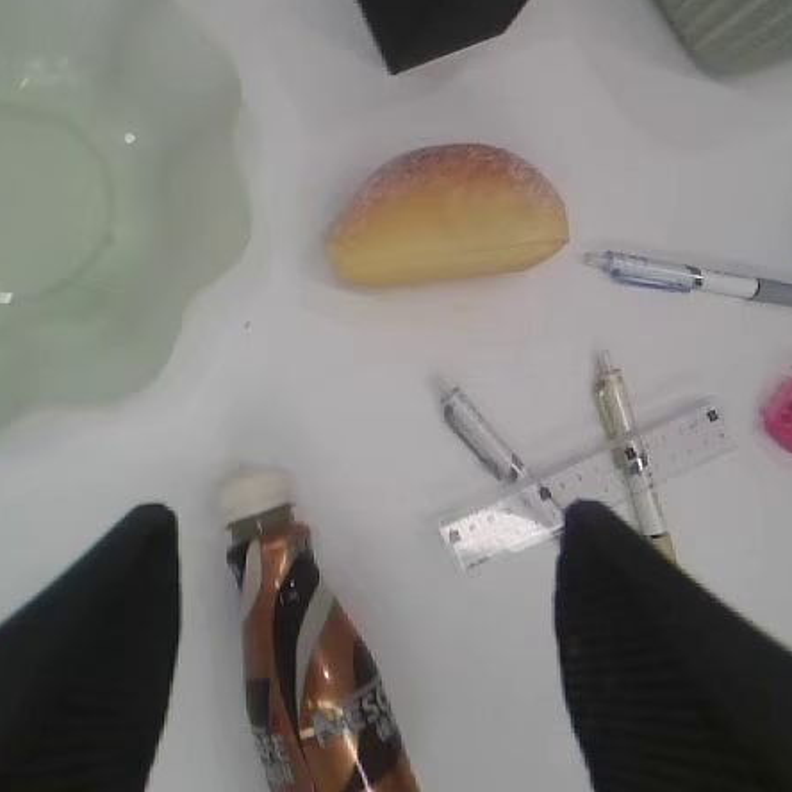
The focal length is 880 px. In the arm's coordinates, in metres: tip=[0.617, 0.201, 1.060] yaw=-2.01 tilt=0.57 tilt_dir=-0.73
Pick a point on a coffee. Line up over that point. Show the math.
Coffee: pixel (320, 687)
Where the gripper would land: (250, 517)
Offset right in the image: about 0.028 m
Offset up in the image: about -0.065 m
Image right, in the arm's axes = (cos(yaw), sin(yaw)) = (cos(-2.01), sin(-2.01)) = (-0.425, -0.905)
Image up, in the arm's axes = (-sin(yaw), cos(yaw)) = (0.905, -0.425)
Move = offset right * image right + offset up * image up = 0.028 * (-0.425, -0.905) + (-0.065) * (0.905, -0.425) = (-0.071, 0.002) m
Target = tip + move = (0.617, 0.201) + (-0.071, 0.002) = (0.546, 0.203) m
Distance to move = sqrt((-0.071)^2 + 0.002^2) = 0.071 m
Lined up already (within 0.02 m)? 0.071 >= 0.02, so no
